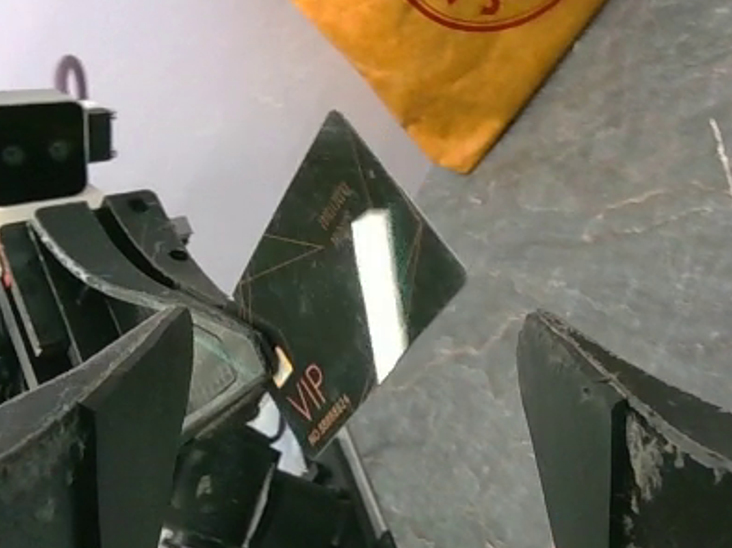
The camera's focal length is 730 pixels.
**Question:** Hey, is the hand aimed at the dark credit card to within about 0.028 m? Yes or no?
**Answer:** Yes

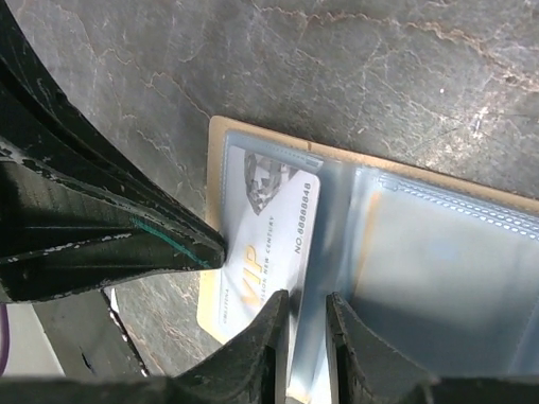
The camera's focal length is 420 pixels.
**Question:** Hey, is the hand aimed at the white credit card to within about 0.01 m? Yes or no?
**Answer:** No

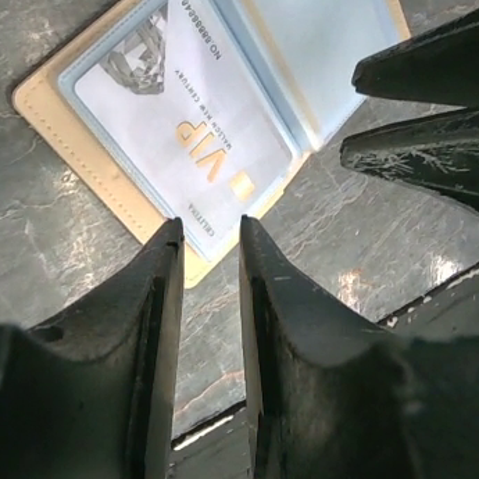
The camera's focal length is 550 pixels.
**Question:** Hey, is the hand aimed at the white credit card to within about 0.03 m? Yes or no?
**Answer:** Yes

